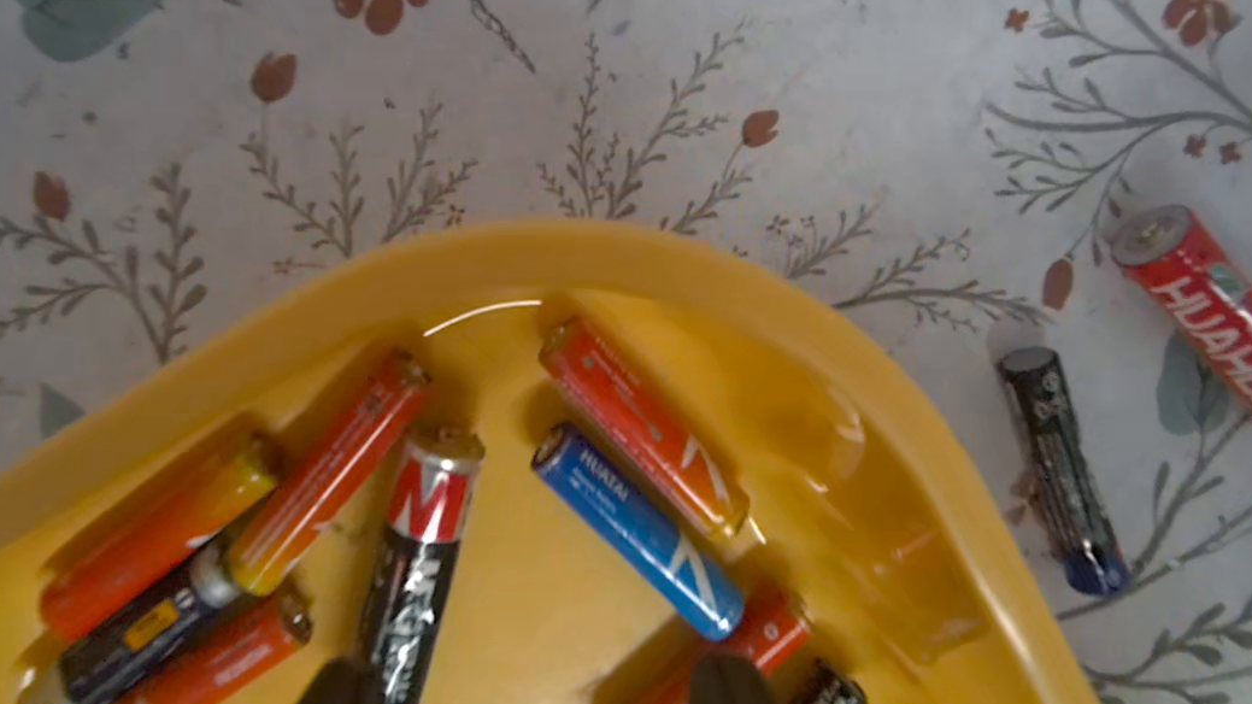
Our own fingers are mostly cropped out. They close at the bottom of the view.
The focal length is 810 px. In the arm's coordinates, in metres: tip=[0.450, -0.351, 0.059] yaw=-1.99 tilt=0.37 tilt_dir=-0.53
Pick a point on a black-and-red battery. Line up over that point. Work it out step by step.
Black-and-red battery: pixel (421, 564)
Going straight down, the gripper lands at: (549, 517)
Offset right in the image ≈ -0.022 m
Offset up in the image ≈ -0.003 m
Image right, in the arm's axes = (cos(yaw), sin(yaw)) = (cos(-1.99), sin(-1.99)) = (-0.407, -0.913)
Image up, in the arm's axes = (-sin(yaw), cos(yaw)) = (0.913, -0.407)
Move = offset right · image right + offset up · image up = -0.022 · (-0.407, -0.913) + (-0.003) · (0.913, -0.407) = (0.006, 0.021) m
Goal = tip + move = (0.450, -0.351) + (0.006, 0.021) = (0.456, -0.330) m
Length of the move = √(0.006² + 0.021²) = 0.022 m
Already lined up (within 0.02 m)? 0.022 ≥ 0.02, so no
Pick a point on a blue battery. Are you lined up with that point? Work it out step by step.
Blue battery: pixel (634, 533)
Going straight down, the gripper lands at: (549, 517)
Offset right in the image ≈ 0.014 m
Offset up in the image ≈ 0.000 m
Image right, in the arm's axes = (cos(yaw), sin(yaw)) = (cos(-1.99), sin(-1.99)) = (-0.407, -0.913)
Image up, in the arm's axes = (-sin(yaw), cos(yaw)) = (0.913, -0.407)
Move = offset right · image right + offset up · image up = 0.014 · (-0.407, -0.913) + 0.000 · (0.913, -0.407) = (-0.006, -0.013) m
Goal = tip + move = (0.450, -0.351) + (-0.006, -0.013) = (0.444, -0.364) m
Length of the move = √((-0.006)² + (-0.013)²) = 0.014 m
Lined up (within 0.02 m)? 0.014 < 0.02, so yes
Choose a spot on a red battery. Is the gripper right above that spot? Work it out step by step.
Red battery: pixel (1236, 329)
Going straight down, the gripper lands at: (549, 517)
Offset right in the image ≈ 0.122 m
Offset up in the image ≈ 0.030 m
Image right, in the arm's axes = (cos(yaw), sin(yaw)) = (cos(-1.99), sin(-1.99)) = (-0.407, -0.913)
Image up, in the arm's axes = (-sin(yaw), cos(yaw)) = (0.913, -0.407)
Move = offset right · image right + offset up · image up = 0.122 · (-0.407, -0.913) + 0.030 · (0.913, -0.407) = (-0.022, -0.124) m
Goal = tip + move = (0.450, -0.351) + (-0.022, -0.124) = (0.428, -0.475) m
Length of the move = √((-0.022)² + (-0.124)²) = 0.126 m
Lined up (within 0.02 m)? 0.126 ≥ 0.02, so no
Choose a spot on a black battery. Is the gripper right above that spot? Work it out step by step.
Black battery: pixel (1065, 470)
Going straight down, the gripper lands at: (549, 517)
Offset right in the image ≈ 0.092 m
Offset up in the image ≈ 0.007 m
Image right, in the arm's axes = (cos(yaw), sin(yaw)) = (cos(-1.99), sin(-1.99)) = (-0.407, -0.913)
Image up, in the arm's axes = (-sin(yaw), cos(yaw)) = (0.913, -0.407)
Move = offset right · image right + offset up · image up = 0.092 · (-0.407, -0.913) + 0.007 · (0.913, -0.407) = (-0.031, -0.087) m
Goal = tip + move = (0.450, -0.351) + (-0.031, -0.087) = (0.419, -0.438) m
Length of the move = √((-0.031)² + (-0.087)²) = 0.092 m
Lined up (within 0.02 m)? 0.092 ≥ 0.02, so no
